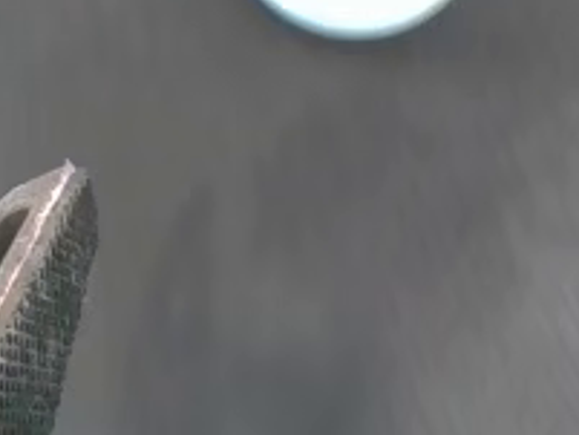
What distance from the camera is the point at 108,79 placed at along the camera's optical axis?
0.766 feet

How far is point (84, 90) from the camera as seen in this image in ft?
0.76

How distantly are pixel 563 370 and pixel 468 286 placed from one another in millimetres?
30

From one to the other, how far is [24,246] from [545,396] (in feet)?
0.47

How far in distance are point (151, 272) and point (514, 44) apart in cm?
10.8

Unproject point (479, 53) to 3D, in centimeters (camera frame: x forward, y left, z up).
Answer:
(23.7, -4.9, 4.2)

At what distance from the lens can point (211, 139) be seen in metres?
0.23

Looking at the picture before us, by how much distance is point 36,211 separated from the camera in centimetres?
11.2

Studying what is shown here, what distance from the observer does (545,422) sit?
21.2 centimetres

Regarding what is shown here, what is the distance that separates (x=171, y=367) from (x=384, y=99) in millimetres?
84

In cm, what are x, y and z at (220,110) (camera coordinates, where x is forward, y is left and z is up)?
(23.2, 1.6, 2.6)

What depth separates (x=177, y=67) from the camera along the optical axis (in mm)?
235

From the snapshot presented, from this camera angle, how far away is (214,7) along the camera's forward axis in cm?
23.9

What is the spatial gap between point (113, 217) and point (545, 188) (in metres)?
0.10

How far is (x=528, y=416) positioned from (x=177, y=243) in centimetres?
9.2

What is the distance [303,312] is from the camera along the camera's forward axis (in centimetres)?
21.8

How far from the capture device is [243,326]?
0.22m

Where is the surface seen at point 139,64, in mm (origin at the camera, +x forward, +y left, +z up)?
(235, 36, 38)
